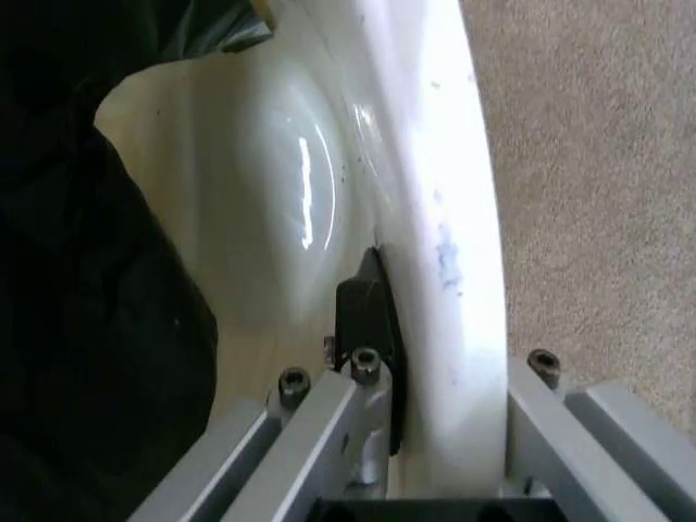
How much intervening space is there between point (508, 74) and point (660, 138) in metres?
0.159

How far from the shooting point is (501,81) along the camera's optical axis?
33.3cm

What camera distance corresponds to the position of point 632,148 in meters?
0.340

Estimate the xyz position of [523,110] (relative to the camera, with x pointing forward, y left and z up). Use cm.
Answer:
(33.5, -17.2, 10.9)

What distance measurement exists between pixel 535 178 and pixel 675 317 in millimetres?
184

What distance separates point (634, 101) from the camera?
336mm

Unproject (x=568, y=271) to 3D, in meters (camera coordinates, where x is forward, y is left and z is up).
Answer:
(0.346, -0.222, -0.007)

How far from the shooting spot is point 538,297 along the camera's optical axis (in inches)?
13.61

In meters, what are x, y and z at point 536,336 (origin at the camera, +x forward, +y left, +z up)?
(0.348, -0.191, -0.055)

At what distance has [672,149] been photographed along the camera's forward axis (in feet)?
1.120

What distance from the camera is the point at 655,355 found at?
1.168ft

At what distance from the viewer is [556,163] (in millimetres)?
339

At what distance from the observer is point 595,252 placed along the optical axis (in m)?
0.346

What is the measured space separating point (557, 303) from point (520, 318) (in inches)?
1.54

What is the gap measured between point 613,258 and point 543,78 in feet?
0.495

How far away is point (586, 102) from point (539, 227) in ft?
0.325

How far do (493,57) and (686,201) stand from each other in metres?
0.224

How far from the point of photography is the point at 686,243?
34.9 cm
